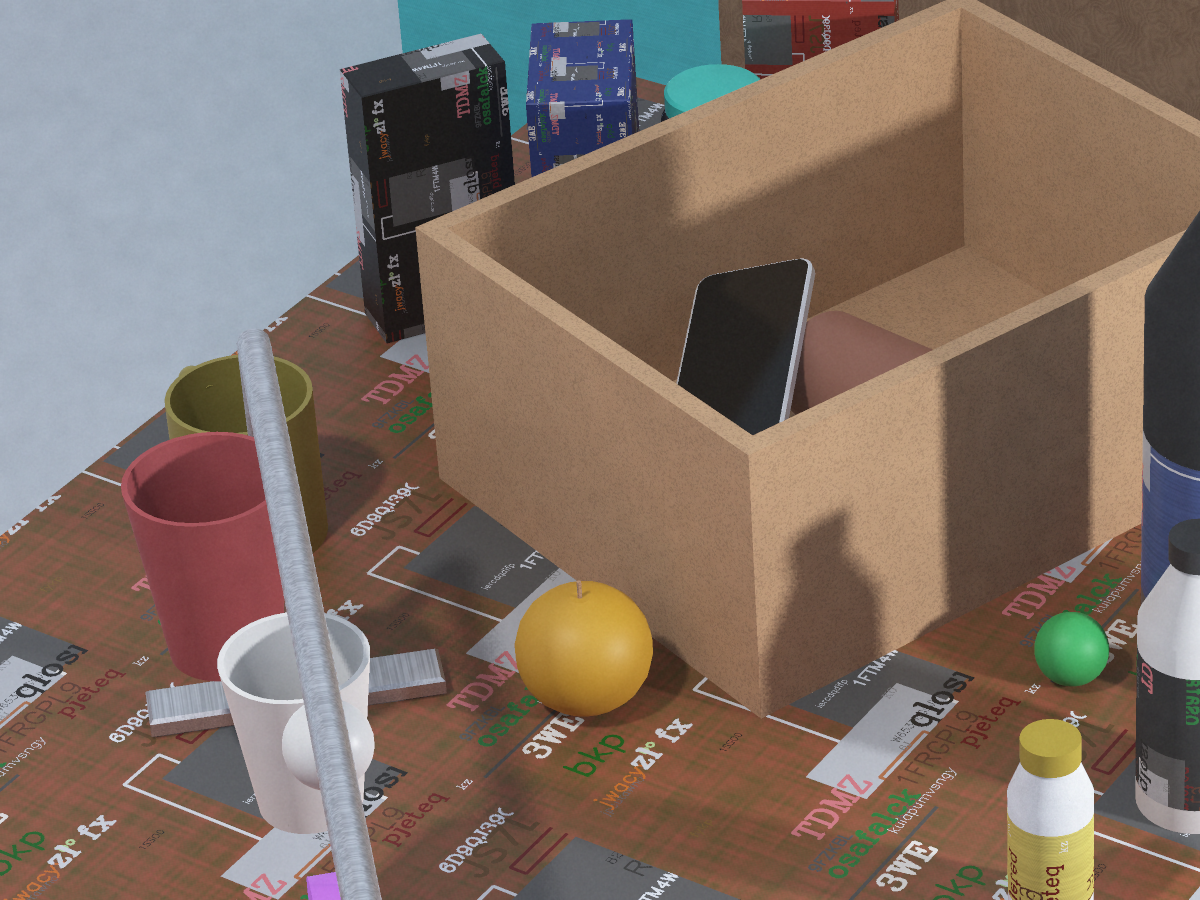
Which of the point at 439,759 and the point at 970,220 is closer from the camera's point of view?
the point at 439,759

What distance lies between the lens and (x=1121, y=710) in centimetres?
235.6

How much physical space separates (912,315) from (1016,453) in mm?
294

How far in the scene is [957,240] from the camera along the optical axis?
273.8 cm

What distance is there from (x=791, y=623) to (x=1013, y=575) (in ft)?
0.526

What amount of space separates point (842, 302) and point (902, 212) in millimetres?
65

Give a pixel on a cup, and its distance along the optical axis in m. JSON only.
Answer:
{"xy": [203, 542], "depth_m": 2.233}

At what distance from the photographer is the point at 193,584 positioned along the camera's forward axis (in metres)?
2.253

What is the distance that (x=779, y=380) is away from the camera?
2503mm

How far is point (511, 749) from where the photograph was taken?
235.9 cm

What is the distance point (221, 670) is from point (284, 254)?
1854 millimetres

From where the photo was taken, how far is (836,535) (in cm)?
234.2

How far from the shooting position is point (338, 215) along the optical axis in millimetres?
3996

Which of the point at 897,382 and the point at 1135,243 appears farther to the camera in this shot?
the point at 1135,243

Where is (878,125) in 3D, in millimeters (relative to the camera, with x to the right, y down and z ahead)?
(166, -193, 2651)

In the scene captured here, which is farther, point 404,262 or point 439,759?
point 404,262

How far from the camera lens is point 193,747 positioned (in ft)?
7.798

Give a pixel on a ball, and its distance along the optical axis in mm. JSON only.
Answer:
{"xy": [1071, 649], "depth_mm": 2351}

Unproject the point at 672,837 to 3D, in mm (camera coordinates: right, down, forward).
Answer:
(37, 200, 2291)
